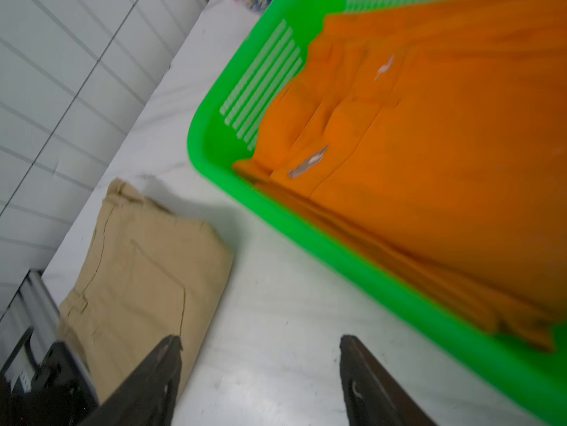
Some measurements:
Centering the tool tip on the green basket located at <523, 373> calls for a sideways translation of 11.6 cm right.
